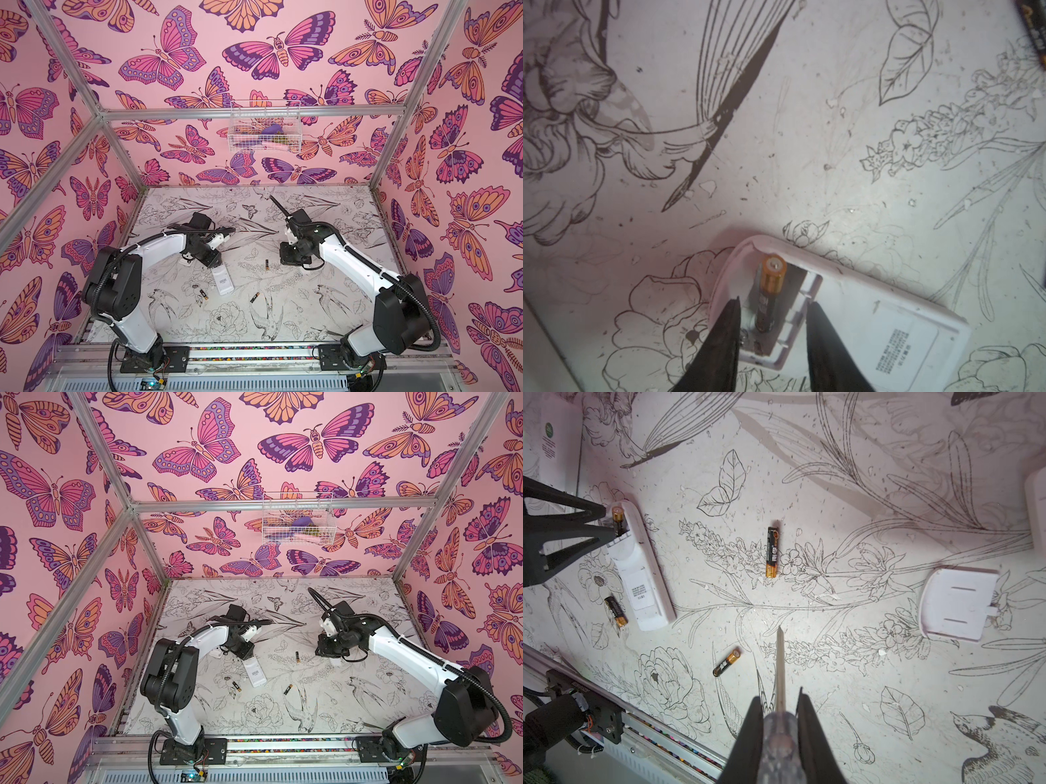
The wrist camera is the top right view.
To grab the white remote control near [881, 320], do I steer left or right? right
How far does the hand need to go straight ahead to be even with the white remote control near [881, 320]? 15 millimetres
